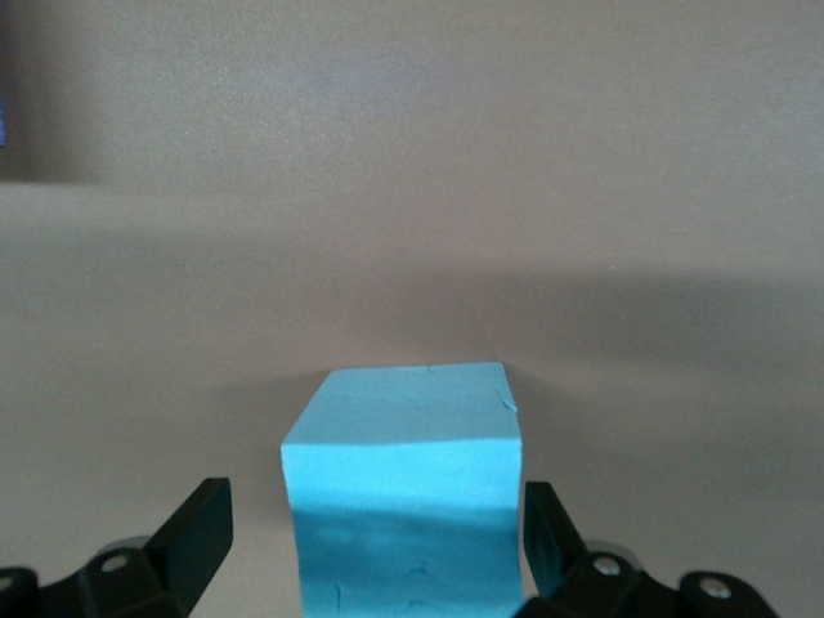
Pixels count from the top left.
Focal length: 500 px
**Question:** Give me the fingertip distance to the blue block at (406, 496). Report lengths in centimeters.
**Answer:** 4.1 cm

